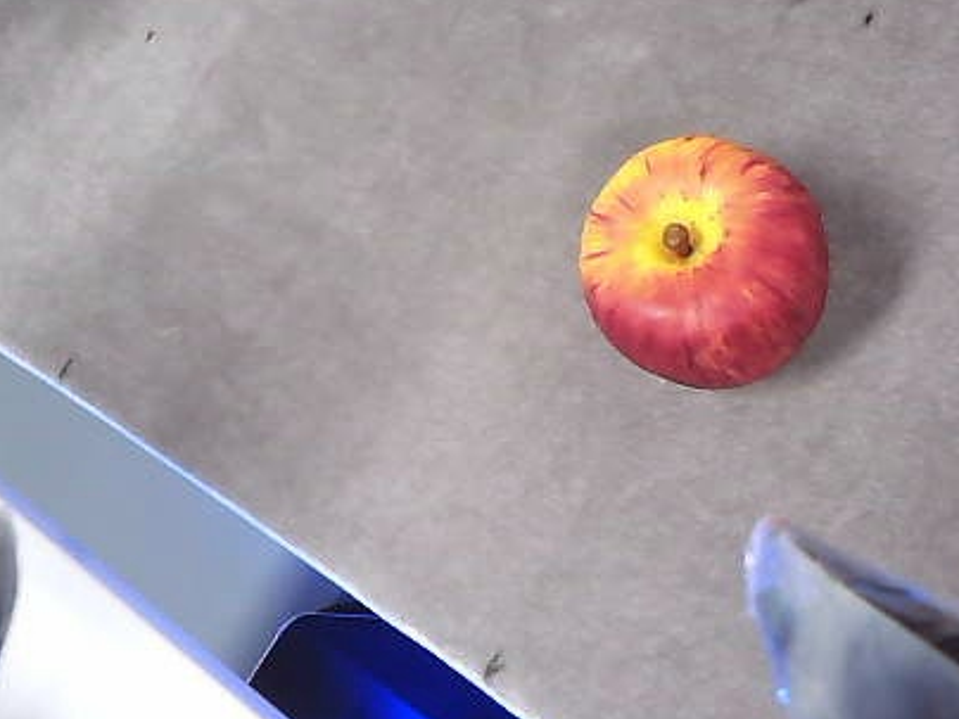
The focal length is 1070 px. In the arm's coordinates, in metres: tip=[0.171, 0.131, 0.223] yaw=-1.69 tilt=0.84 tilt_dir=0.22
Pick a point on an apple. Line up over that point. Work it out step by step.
Apple: pixel (706, 264)
Where the gripper would land: (634, 704)
Gap right in the image ≈ 0.038 m
Gap up in the image ≈ 0.107 m
Image right, in the arm's axes = (cos(yaw), sin(yaw)) = (cos(-1.69), sin(-1.69)) = (-0.119, -0.993)
Image up, in the arm's axes = (-sin(yaw), cos(yaw)) = (0.993, -0.119)
Move = gap right × image right + gap up × image up = 0.038 × (-0.119, -0.993) + 0.107 × (0.993, -0.119) = (0.102, -0.050) m
Goal = tip + move = (0.171, 0.131) + (0.102, -0.050) = (0.273, 0.081) m
Distance to move = √(0.102² + (-0.050)²) = 0.114 m
Lined up already (within 0.02 m)? 0.114 ≥ 0.02, so no
